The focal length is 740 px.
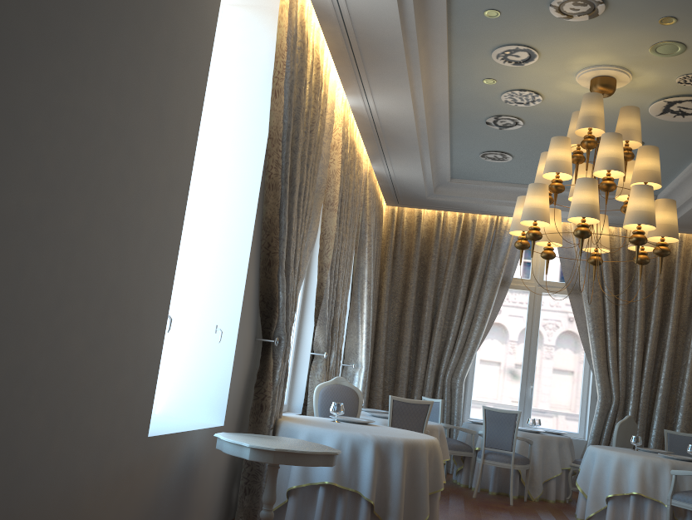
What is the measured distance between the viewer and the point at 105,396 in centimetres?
351

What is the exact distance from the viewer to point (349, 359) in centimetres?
1063

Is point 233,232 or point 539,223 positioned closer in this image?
point 233,232

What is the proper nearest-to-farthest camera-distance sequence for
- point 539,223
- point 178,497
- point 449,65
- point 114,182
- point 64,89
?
point 64,89 → point 114,182 → point 178,497 → point 539,223 → point 449,65

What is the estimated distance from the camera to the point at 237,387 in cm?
561

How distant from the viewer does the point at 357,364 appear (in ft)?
34.9

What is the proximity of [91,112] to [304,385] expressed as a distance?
5.50m

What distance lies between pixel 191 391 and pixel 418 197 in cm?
653

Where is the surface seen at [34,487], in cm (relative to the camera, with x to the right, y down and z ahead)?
(-127, 93, 297)

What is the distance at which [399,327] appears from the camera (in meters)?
11.9

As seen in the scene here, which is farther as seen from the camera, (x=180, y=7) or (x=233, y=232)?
(x=233, y=232)

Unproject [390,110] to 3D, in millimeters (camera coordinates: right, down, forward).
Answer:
(474, -1583, 7815)

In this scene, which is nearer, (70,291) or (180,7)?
(70,291)

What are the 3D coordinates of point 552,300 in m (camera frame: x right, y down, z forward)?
(5.06, 1.00, 18.14)

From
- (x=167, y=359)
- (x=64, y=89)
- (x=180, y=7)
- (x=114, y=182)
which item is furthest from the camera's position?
(x=167, y=359)

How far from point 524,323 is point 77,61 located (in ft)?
53.5

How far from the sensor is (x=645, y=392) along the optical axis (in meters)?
10.9

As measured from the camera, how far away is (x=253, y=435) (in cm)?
499

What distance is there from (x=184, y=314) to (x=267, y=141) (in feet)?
4.88

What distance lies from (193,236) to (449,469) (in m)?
6.92

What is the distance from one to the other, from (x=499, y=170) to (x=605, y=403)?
3.81m

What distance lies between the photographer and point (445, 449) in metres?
8.52

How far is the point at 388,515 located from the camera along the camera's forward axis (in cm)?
549
